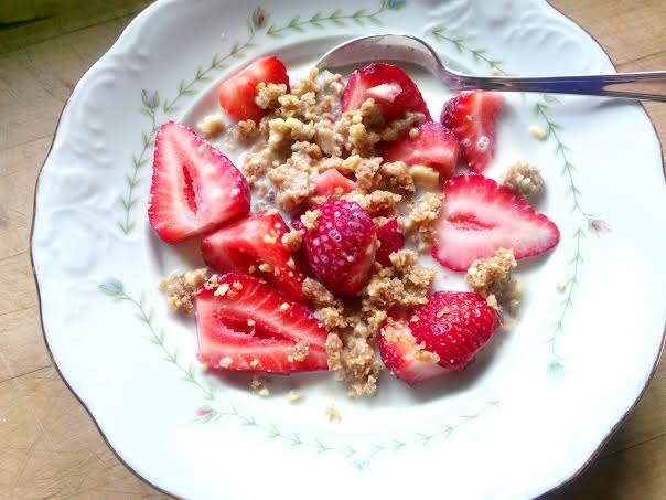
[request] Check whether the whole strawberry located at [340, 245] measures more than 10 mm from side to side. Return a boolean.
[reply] true
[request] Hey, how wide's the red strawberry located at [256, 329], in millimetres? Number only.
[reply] 26
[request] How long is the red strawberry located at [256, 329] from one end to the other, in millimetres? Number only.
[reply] 41
